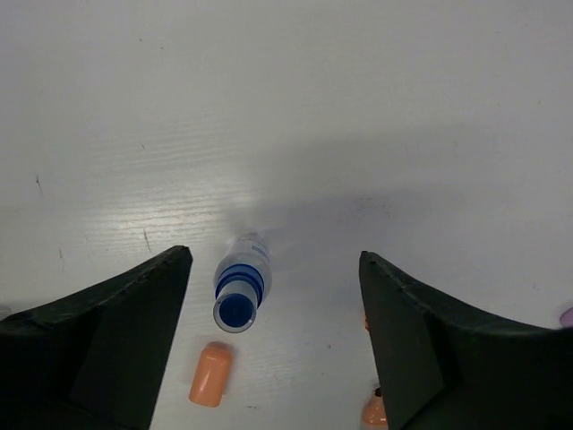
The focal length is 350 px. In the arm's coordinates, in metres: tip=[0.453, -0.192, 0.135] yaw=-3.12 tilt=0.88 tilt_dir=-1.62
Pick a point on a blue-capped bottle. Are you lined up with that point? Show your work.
Blue-capped bottle: at (243, 279)
Where the gripper would land if it went straight down: (265, 239)
Error right in the picture ≈ -0.012 m
Error up in the picture ≈ -0.011 m
Picture right, in the arm's axes = (cos(yaw), sin(yaw)) = (cos(-3.12), sin(-3.12)) = (-1.000, -0.022)
Picture up, in the arm's axes = (-sin(yaw), cos(yaw)) = (0.022, -1.000)
Move = error right × picture right + error up × picture up = -0.012 × (-1.000, -0.022) + (-0.011) × (0.022, -1.000) = (0.012, 0.011) m
Target = tip + move = (0.453, -0.192) + (0.012, 0.011) = (0.465, -0.181) m
Distance to move = √(0.012² + 0.011²) = 0.016 m
Lined up (within 0.02 m)? 0.016 < 0.02, so yes
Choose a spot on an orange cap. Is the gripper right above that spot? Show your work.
Orange cap: at (216, 360)
Where the gripper would land if it went straight down: (265, 239)
Error right in the picture ≈ -0.036 m
Error up in the picture ≈ -0.088 m
Picture right, in the arm's axes = (cos(yaw), sin(yaw)) = (cos(-3.12), sin(-3.12)) = (-1.000, -0.022)
Picture up, in the arm's axes = (-sin(yaw), cos(yaw)) = (0.022, -1.000)
Move = error right × picture right + error up × picture up = -0.036 × (-1.000, -0.022) + (-0.088) × (0.022, -1.000) = (0.034, 0.089) m
Target = tip + move = (0.453, -0.192) + (0.034, 0.089) = (0.487, -0.103) m
Distance to move = √(0.034² + 0.089²) = 0.095 m
Lined up (within 0.02 m)? 0.095 ≥ 0.02, so no
